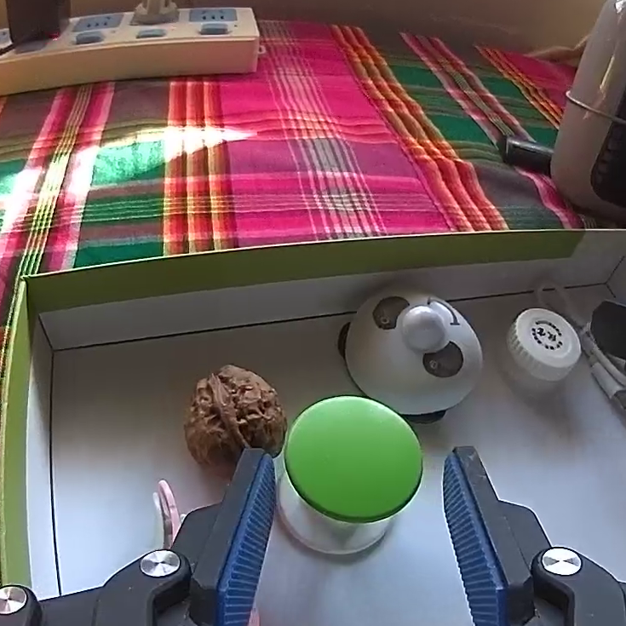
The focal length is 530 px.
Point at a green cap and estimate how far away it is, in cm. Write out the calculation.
Pixel: (354, 458)
Edge pixels: (284, 459), (422, 459)
Size in the image = 422 - 284 = 138 px
Physical size ~ 3.3 cm
Distance = focal length * physical size / size in the image = 530 * 3.3 / 138 = 12.7 cm
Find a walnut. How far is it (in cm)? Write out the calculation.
Pixel: (236, 412)
Edge pixels: (186, 443), (278, 396)
Size in the image = sqrt((278 - 186)**2 + (443 - 396)**2) = 103 px
Physical size ~ 2.7 cm
Distance = focal length * physical size / size in the image = 530 * 2.7 / 103 = 13.9 cm
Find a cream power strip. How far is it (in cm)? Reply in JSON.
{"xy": [208, 39], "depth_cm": 28.1}
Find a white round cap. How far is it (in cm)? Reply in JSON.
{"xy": [543, 343], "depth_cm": 17.3}
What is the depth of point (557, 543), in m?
0.147
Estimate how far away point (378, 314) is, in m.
0.167
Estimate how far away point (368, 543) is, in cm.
13.6
